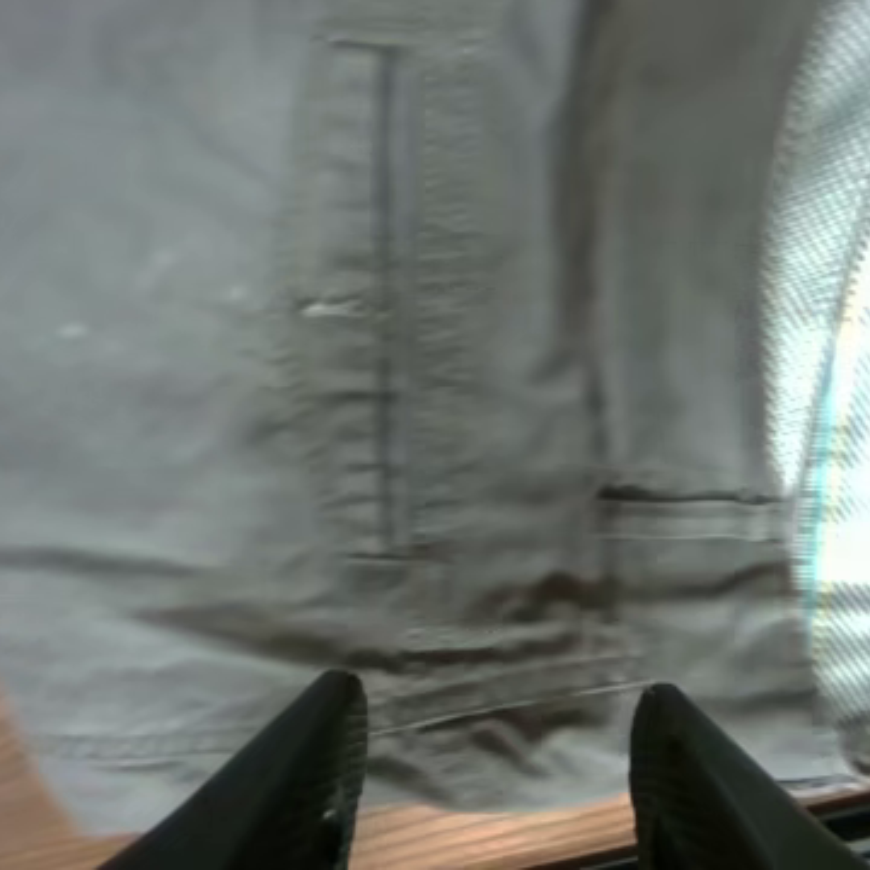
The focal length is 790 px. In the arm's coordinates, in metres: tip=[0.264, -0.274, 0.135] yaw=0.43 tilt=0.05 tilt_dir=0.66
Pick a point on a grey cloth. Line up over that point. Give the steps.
Grey cloth: at (322, 303)
Where the gripper would land: (481, 337)
Error right in the image ≈ -0.044 m
Error up in the image ≈ 0.010 m
Image right, in the arm's axes = (cos(yaw), sin(yaw)) = (cos(0.43), sin(0.43)) = (0.909, 0.417)
Image up, in the arm's axes = (-sin(yaw), cos(yaw)) = (-0.417, 0.909)
Move = error right × image right + error up × image up = -0.044 × (0.909, 0.417) + 0.010 × (-0.417, 0.909) = (-0.044, -0.009) m
New position = tip + move = (0.264, -0.274) + (-0.044, -0.009) = (0.220, -0.283) m
Distance to move = √((-0.044)² + (-0.009)²) = 0.045 m
Lined up to begin with (within 0.02 m)? 0.045 ≥ 0.02, so no
